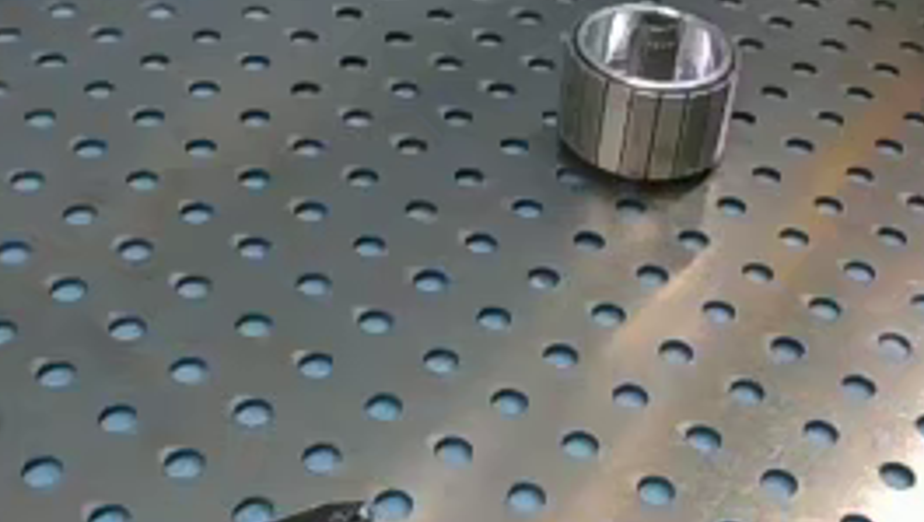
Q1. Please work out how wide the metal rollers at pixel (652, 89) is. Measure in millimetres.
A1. 34 mm

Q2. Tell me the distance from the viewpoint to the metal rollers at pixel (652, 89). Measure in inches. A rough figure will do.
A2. 10 in

